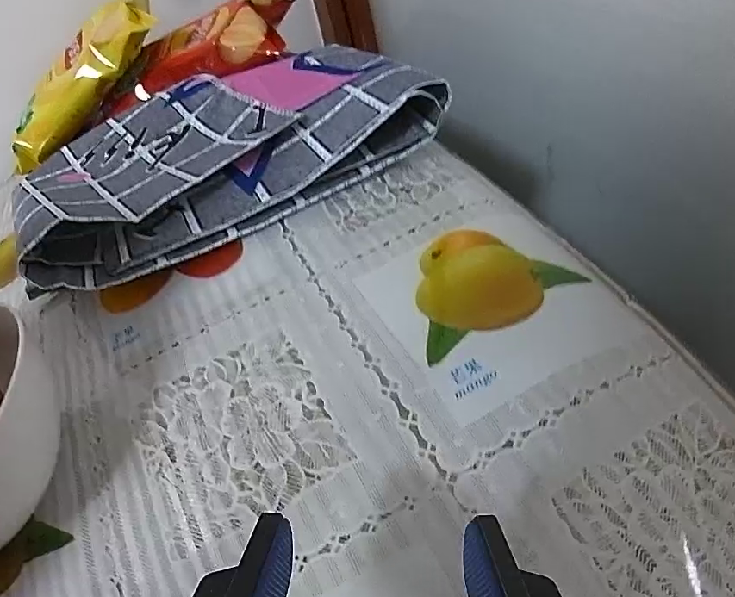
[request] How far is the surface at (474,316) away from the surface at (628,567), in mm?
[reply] 109
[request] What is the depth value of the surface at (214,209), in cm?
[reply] 27
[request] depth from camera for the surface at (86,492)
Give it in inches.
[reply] 7
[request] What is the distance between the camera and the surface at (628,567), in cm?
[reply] 13
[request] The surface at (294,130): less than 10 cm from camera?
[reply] Nope.
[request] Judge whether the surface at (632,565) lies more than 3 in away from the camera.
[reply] Yep.
